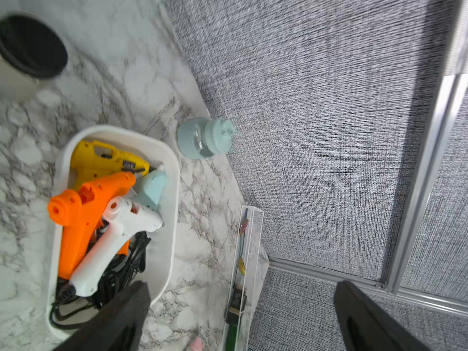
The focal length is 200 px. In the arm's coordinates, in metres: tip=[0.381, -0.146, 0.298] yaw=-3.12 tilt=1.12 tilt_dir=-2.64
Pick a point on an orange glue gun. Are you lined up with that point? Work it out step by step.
Orange glue gun: pixel (82, 213)
Spot straight below the gripper: (28, 220)
Error right in the picture ~ 0.018 m
Error up in the picture ~ 0.013 m
Picture right, in the arm's axes = (cos(yaw), sin(yaw)) = (cos(-3.12), sin(-3.12)) = (-1.000, -0.022)
Picture up, in the arm's axes = (-sin(yaw), cos(yaw)) = (0.022, -1.000)
Move = error right * picture right + error up * picture up = 0.018 * (-1.000, -0.022) + 0.013 * (0.022, -1.000) = (-0.018, -0.013) m
Target = tip + move = (0.381, -0.146) + (-0.018, -0.013) = (0.363, -0.159) m
Distance to move = sqrt((-0.018)**2 + (-0.013)**2) = 0.022 m
Lined up (within 0.02 m)? 0.022 >= 0.02, so no
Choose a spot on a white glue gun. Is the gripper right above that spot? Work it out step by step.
White glue gun: pixel (121, 230)
Spot straight below the gripper: (28, 220)
Error right in the picture ~ 0.059 m
Error up in the picture ~ -0.015 m
Picture right, in the arm's axes = (cos(yaw), sin(yaw)) = (cos(-3.12), sin(-3.12)) = (-1.000, -0.022)
Picture up, in the arm's axes = (-sin(yaw), cos(yaw)) = (0.022, -1.000)
Move = error right * picture right + error up * picture up = 0.059 * (-1.000, -0.022) + (-0.015) * (0.022, -1.000) = (-0.059, 0.014) m
Target = tip + move = (0.381, -0.146) + (-0.059, 0.014) = (0.322, -0.132) m
Distance to move = sqrt((-0.059)**2 + 0.014**2) = 0.061 m
Lined up (within 0.02 m)? 0.061 >= 0.02, so no
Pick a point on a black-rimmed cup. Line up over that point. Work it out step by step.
Black-rimmed cup: pixel (29, 45)
Spot straight below the gripper: (28, 220)
Error right in the picture ~ -0.021 m
Error up in the picture ~ 0.150 m
Picture right, in the arm's axes = (cos(yaw), sin(yaw)) = (cos(-3.12), sin(-3.12)) = (-1.000, -0.022)
Picture up, in the arm's axes = (-sin(yaw), cos(yaw)) = (0.022, -1.000)
Move = error right * picture right + error up * picture up = -0.021 * (-1.000, -0.022) + 0.150 * (0.022, -1.000) = (0.024, -0.150) m
Target = tip + move = (0.381, -0.146) + (0.024, -0.150) = (0.405, -0.296) m
Distance to move = sqrt(0.024**2 + (-0.150)**2) = 0.152 m
Lined up before the move (within 0.02 m)? 0.152 >= 0.02, so no
